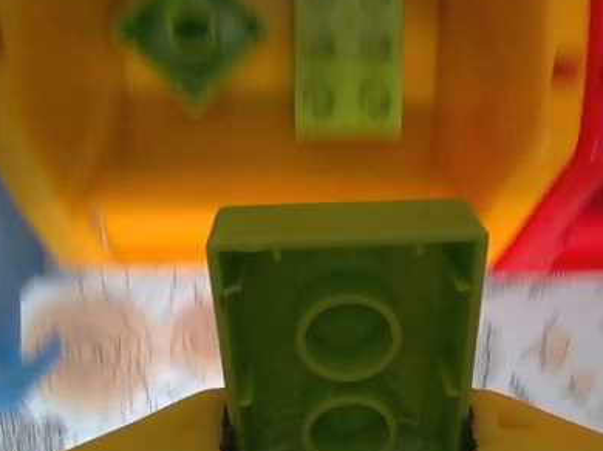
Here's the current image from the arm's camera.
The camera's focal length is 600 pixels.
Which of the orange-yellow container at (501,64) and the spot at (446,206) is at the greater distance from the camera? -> the orange-yellow container at (501,64)
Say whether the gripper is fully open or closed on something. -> Closed on a green brick
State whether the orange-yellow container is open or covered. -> Open
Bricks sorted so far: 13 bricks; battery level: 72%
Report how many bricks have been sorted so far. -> 13 bricks have been sorted so far.
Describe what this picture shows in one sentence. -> A gripper with yellow fingers holds a green toy brick with its hollow underside facing the camera, in front of an orange-yellow container with more green bricks in it.
